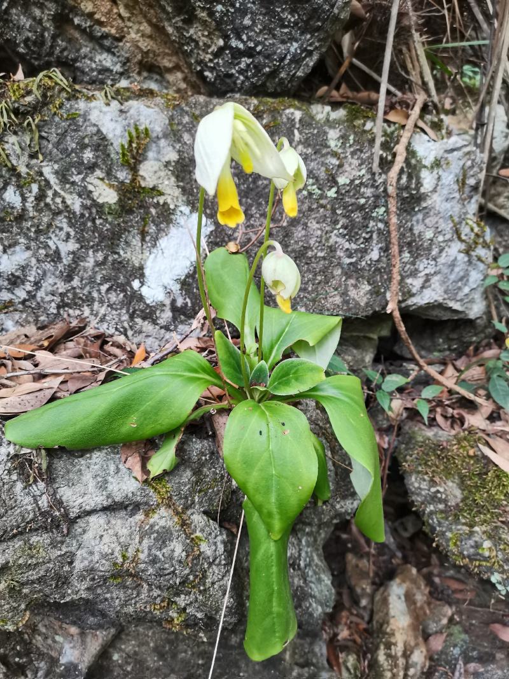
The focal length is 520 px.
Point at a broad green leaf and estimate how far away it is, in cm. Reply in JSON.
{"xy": [119, 407], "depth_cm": 29.8}
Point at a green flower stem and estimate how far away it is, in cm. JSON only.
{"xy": [262, 279], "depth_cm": 28.9}
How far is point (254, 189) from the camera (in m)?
0.413
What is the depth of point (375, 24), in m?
0.437
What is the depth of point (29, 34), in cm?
39.1
